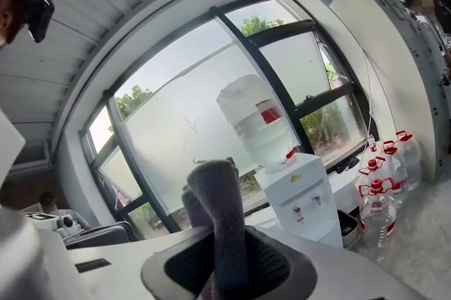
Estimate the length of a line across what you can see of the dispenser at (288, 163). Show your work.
Physical span ≈ 30.5 cm
Endpoints: (256, 180), (306, 154)
Apparent span = √((306 − 256)² + (180 − 154)²) = 56 px
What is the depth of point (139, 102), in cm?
121.6
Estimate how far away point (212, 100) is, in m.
1.150
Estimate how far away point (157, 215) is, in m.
1.353
